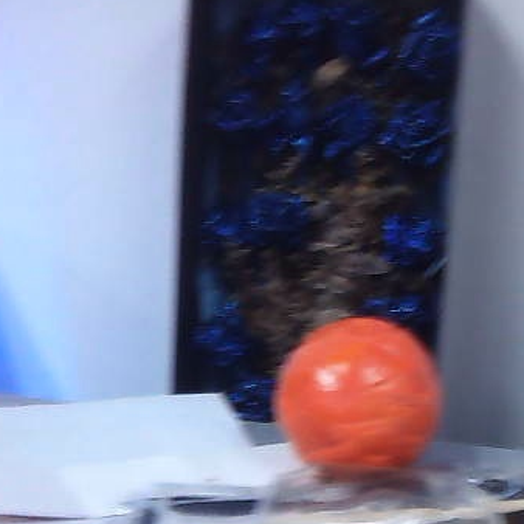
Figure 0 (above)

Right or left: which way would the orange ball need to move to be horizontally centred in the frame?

left

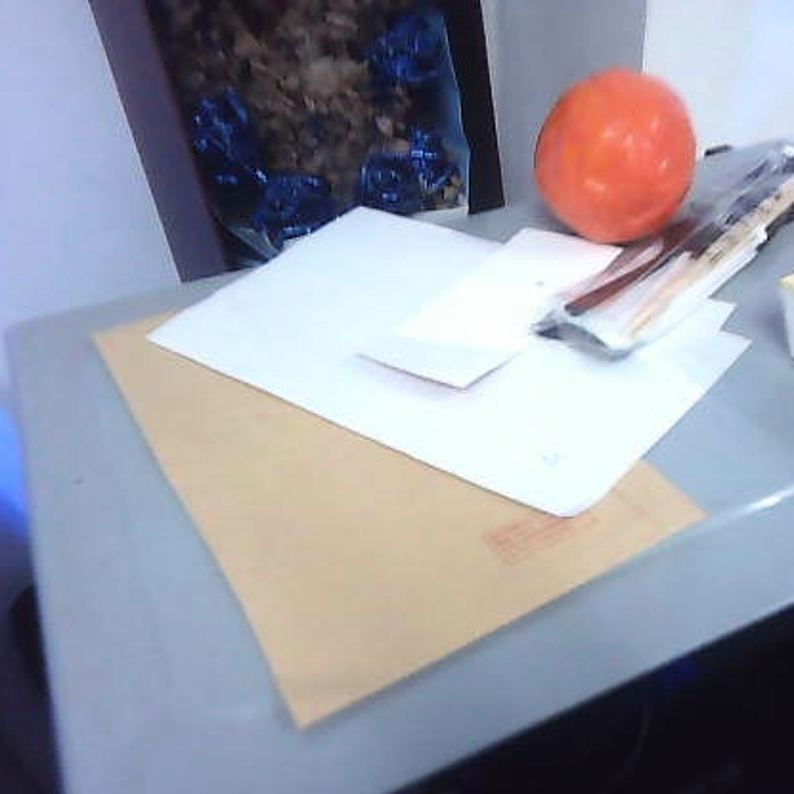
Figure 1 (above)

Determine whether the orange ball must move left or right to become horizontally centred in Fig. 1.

left

